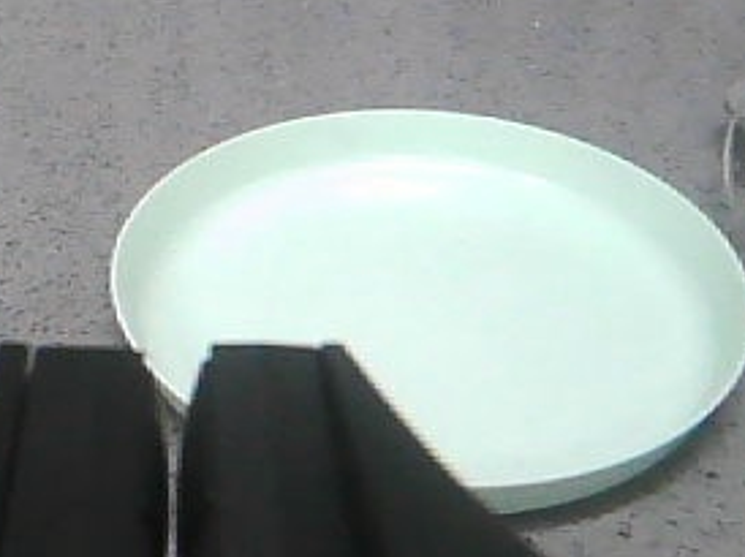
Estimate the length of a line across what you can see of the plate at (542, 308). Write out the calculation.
Physical span ≈ 18.1 cm
Opposite edges: (145, 198), (730, 386)
Apparent span = √((730 − 145)² + (386 − 198)²) = 614 px
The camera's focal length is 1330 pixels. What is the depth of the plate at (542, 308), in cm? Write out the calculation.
Distance = focal length × physical span / apparent span = 1330 × 18.1 / 614 = 39.2 cm
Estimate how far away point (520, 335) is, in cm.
39.1
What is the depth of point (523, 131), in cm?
45.9
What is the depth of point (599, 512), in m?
0.334
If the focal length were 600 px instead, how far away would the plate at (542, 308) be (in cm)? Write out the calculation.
Distance = focal length × physical span / apparent span = 600 × 18.1 / 614 = 17.7 cm
